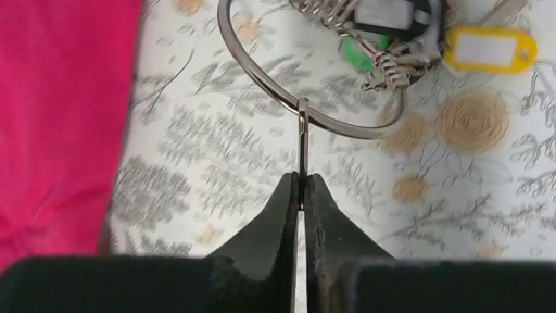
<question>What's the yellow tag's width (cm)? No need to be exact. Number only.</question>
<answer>2</answer>
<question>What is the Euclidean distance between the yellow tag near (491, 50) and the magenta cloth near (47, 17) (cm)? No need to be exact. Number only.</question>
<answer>24</answer>
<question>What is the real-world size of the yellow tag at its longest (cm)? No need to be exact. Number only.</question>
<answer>5</answer>
